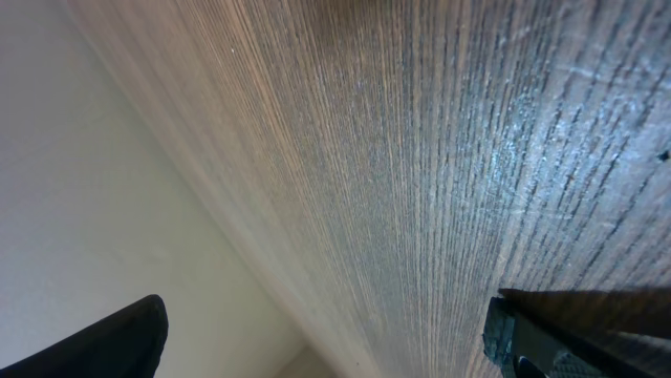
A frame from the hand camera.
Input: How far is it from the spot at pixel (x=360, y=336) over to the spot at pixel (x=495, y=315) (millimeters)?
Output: 206
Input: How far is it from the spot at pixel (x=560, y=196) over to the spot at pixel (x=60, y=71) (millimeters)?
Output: 493
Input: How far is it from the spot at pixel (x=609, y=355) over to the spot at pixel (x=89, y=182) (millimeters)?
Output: 535
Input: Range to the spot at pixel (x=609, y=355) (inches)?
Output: 2.5
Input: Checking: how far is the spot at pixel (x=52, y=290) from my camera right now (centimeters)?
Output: 46.8
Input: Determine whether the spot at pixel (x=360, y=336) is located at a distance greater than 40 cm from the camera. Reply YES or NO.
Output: NO.
